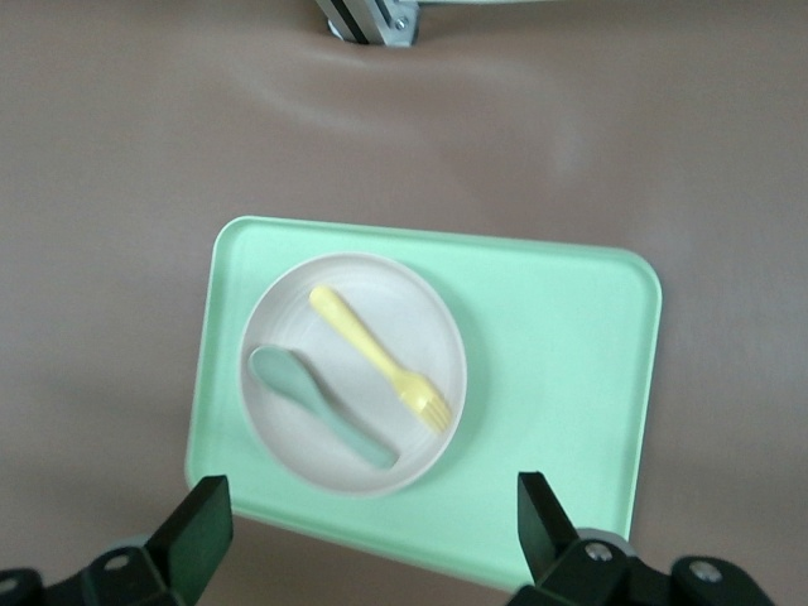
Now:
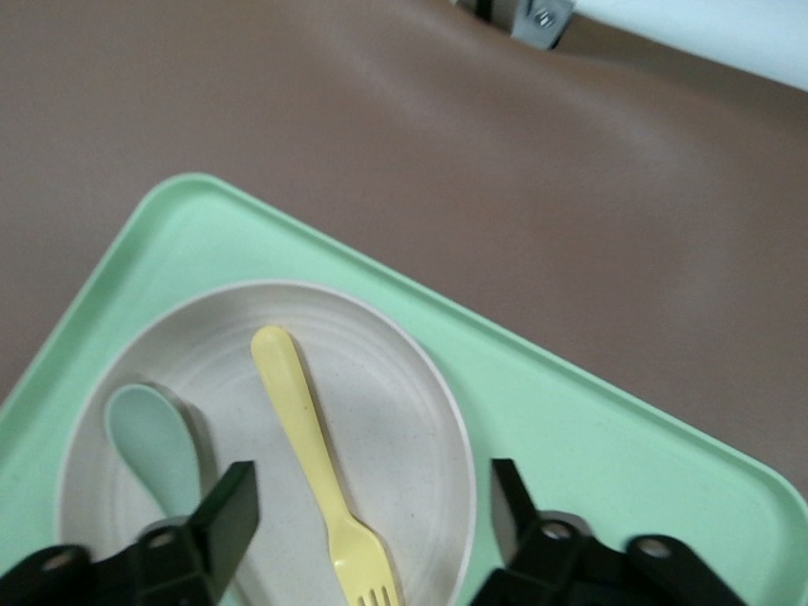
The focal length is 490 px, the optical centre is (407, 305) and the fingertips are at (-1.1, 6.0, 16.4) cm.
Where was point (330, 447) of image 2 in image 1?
[376, 340]
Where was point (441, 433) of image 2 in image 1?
[432, 307]
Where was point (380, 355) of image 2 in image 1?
[383, 278]
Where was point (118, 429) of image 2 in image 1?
[261, 375]
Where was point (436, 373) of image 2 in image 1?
[415, 274]
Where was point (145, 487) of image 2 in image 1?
[288, 398]
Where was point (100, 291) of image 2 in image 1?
[214, 308]
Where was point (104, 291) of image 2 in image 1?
[217, 307]
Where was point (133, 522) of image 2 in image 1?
[290, 418]
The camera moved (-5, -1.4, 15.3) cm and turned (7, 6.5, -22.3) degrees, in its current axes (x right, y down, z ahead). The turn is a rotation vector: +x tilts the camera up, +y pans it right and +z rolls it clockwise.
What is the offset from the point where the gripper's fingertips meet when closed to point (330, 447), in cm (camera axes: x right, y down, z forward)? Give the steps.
In image 1: (376, 340)
Lens distortion: small
Without the rotation = (376, 340) rotated by (-7, -6.5, 22.3) degrees = (297, 375)
Disparity in y = 375 - 447 = -72 px
Pixels from centre = 375 - 305 = 70 px
Depth = (focal length × move down - pixels from centre × move ahead) / disparity = (490 × (-1.4) - 70 × 15.3) / (-72) = (-686 - 1071) / (-72) = -1757 / (-72) = 24.4 cm
Right of the camera = (x - centre x) × depth / focal length = (330 - 407) × 24.4 / 490 = -3.8 cm
Down from the camera = (y - centre y) × depth / focal length = (447 - 305) × 24.4 / 490 = 7.1 cm
From the fingertips = (right, down, depth) - fingertips = (-3.8, 7.1, 24.4) - (-1.1, 6.0, 16.4) = (-2.7, 1.1, 8.0) cm
Between the fingers? no
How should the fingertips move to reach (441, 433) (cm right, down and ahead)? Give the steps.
In image 1: (432, 307)
Lens distortion: small
Without the rotation = (432, 307) rotated by (-7, -6.5, 22.3) degrees = (363, 364)
Disparity in x = 363 - 441 = -78 px
Pixels from centre = 363 - 407 = -44 px
Depth = (focal length × move right - pixels from centre × move ahead) / disparity = (490 × (-5) - (-44) × 15.3) / (-78) = (-2450 - (-673.2)) / (-78) = -1776.8 / (-78) = 22.8 cm
Right of the camera = (x - centre x) × depth / focal length = (441 - 407) × 22.8 / 490 = 1.6 cm
Down from the camera = (y - centre y) × depth / focal length = (433 - 305) × 22.8 / 490 = 6.0 cm
From the fingertips = (right, down, depth) - fingertips = (1.6, 6.0, 22.8) - (-1.1, 6.0, 16.4) = (2.7, 0.0, 6.4) cm
Between the fingers? no
